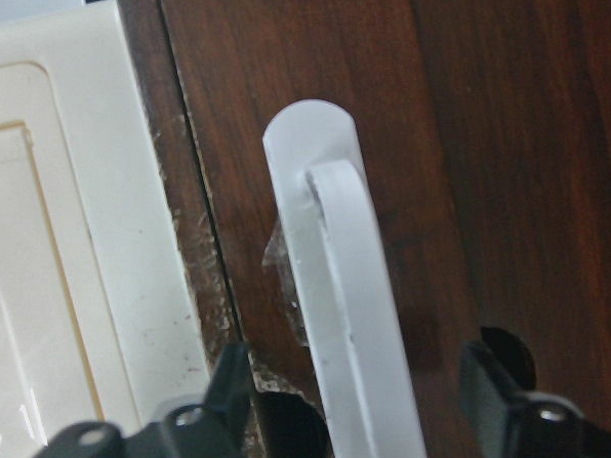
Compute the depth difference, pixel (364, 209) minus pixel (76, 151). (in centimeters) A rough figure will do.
about -4 cm
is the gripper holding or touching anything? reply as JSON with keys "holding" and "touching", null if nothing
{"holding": null, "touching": null}
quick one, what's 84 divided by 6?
14
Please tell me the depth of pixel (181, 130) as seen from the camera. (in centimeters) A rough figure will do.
about 16 cm
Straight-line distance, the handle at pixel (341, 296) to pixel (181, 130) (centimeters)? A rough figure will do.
about 8 cm
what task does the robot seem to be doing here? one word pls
Opening
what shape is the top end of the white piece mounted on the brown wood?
Its top end is rounded.
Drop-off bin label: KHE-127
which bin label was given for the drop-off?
KHE-127
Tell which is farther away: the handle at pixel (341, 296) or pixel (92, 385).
pixel (92, 385)
